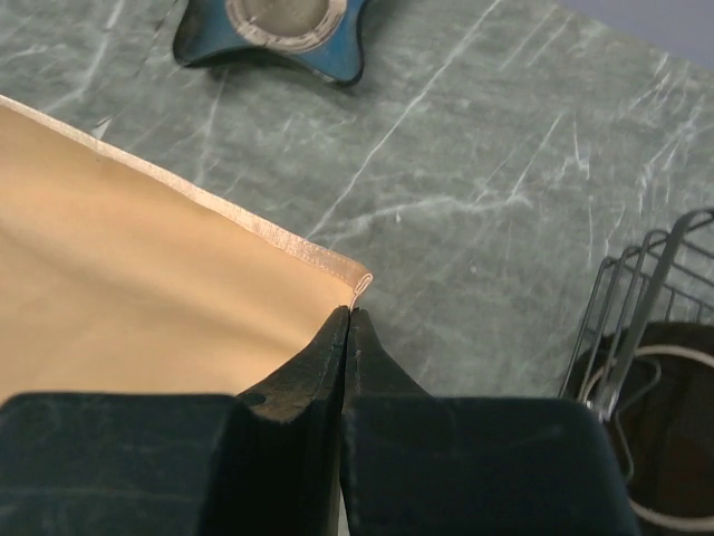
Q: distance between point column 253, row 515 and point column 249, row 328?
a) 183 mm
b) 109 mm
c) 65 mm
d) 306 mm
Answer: a
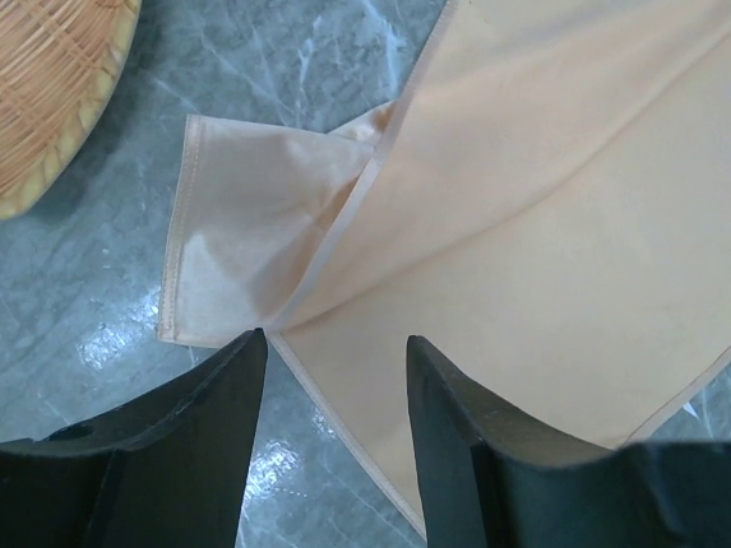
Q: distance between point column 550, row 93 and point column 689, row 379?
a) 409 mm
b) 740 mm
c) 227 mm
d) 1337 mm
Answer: c
